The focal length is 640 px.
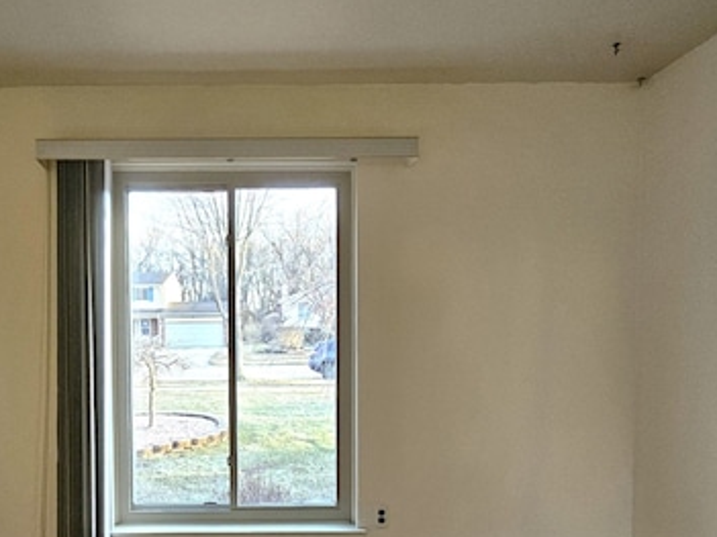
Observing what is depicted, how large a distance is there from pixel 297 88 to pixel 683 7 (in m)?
1.63

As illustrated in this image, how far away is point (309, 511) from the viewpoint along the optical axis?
3.28 meters

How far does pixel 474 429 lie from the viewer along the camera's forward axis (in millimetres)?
3269

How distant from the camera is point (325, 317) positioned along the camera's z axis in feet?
11.0

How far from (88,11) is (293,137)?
3.71 ft

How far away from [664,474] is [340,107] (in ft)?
7.67

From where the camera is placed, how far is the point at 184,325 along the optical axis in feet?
10.7

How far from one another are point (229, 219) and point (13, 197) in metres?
1.09

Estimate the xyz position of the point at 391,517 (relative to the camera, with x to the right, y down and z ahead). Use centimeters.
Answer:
(16, 126, 318)

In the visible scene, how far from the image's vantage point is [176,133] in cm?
320

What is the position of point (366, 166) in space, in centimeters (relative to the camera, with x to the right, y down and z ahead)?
(2, -50, 332)

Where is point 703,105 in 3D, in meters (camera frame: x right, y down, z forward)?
(1.43, -0.67, 3.00)

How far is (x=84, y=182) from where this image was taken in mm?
3025

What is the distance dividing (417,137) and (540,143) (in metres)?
0.62

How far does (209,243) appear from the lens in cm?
332

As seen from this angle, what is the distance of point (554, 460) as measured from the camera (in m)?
3.31

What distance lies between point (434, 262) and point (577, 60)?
1.09 m

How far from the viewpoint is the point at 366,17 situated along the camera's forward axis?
8.50ft
